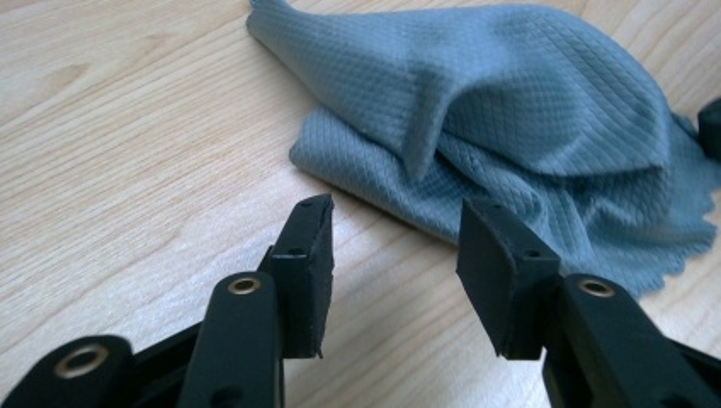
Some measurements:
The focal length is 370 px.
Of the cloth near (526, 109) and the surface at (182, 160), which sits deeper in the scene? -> The surface at (182, 160), it's more distant.
